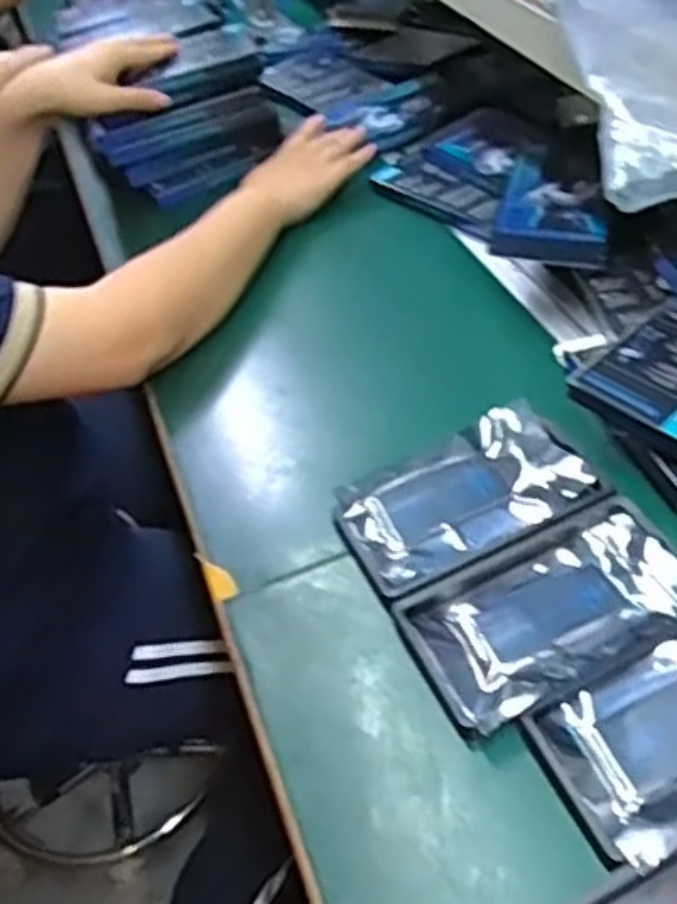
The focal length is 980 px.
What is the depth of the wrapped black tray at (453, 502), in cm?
62.1
